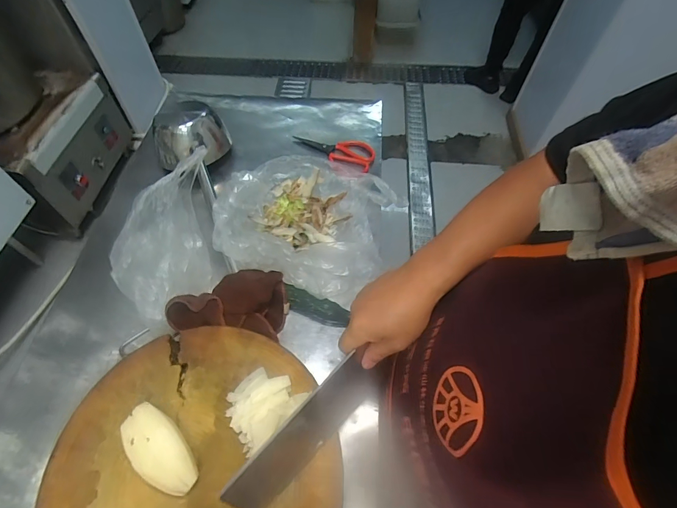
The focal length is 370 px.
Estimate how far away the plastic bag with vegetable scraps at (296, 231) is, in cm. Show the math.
Endpoints: (213, 205), (381, 268)
Real size ≈ 33.8 cm
Apparent size = √((381 − 213)² + (268 − 205)²) = 179 px
Depth = focal length × real size ÷ apparent size = 370 × 33.8 ÷ 179 = 69.9 cm
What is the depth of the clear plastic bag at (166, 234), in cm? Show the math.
Endpoints: (202, 146), (149, 321)
Real size ≈ 33.7 cm
Apparent size = √((202 − 149)² + (321 − 146)²) = 183 px
Depth = focal length × real size ÷ apparent size = 370 × 33.7 ÷ 183 = 68.1 cm
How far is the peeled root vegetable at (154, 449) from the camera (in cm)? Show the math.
Endpoints: (132, 410), (185, 495)
Real size ≈ 12.2 cm
Apparent size = √((185 − 132)² + (495 − 410)²) = 100 px
Depth = focal length × real size ÷ apparent size = 370 × 12.2 ÷ 100 = 45.1 cm
